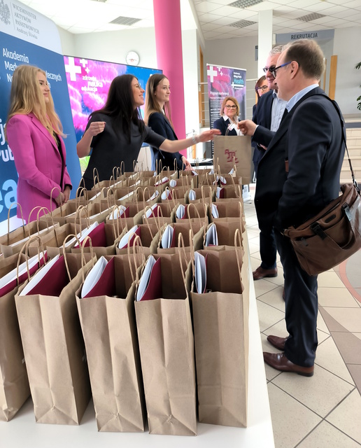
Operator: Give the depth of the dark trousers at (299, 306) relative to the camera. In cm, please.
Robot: 220.1
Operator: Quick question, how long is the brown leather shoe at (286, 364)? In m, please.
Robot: 0.261
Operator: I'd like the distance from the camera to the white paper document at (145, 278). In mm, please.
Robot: 1347
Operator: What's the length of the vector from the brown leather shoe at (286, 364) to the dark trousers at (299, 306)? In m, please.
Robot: 0.354
